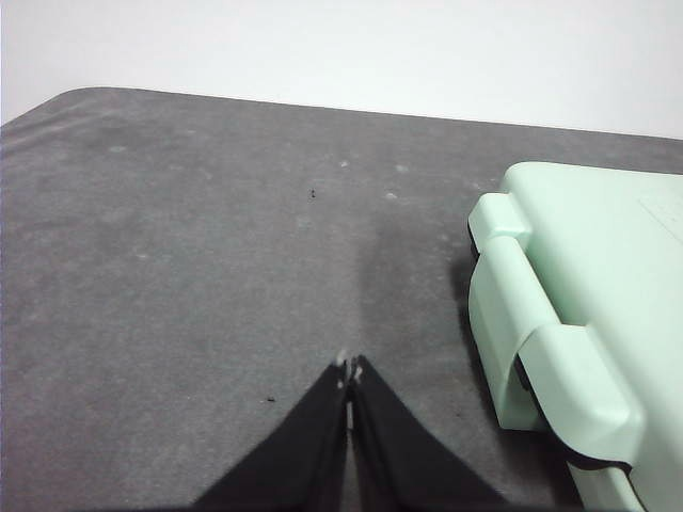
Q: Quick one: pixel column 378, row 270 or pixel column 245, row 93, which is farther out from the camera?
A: Pixel column 245, row 93 lies farther out.
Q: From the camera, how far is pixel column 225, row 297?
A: I'd say 12.7 in.
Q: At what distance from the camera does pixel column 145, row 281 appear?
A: It's roughly 13.0 in from the lens.
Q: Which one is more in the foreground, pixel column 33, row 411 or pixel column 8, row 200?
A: The nearer one is pixel column 33, row 411.
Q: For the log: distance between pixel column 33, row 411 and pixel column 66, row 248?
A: Roughly 5.9 in.
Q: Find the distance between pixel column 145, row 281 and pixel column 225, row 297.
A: That's roughly 2.2 in.
